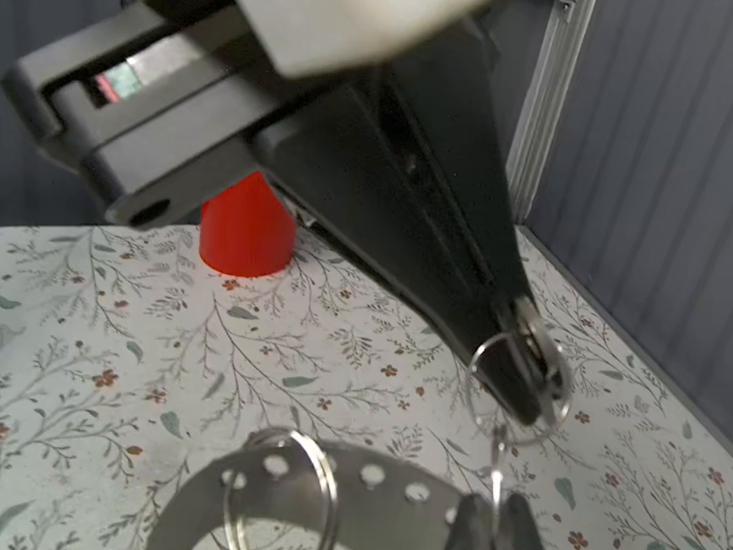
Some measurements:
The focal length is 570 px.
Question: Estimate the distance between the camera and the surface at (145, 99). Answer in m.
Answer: It's 0.102 m away.

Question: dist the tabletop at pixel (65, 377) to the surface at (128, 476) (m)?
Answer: Roughly 0.120 m.

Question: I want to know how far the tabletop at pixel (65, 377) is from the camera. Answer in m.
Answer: That's 0.566 m.

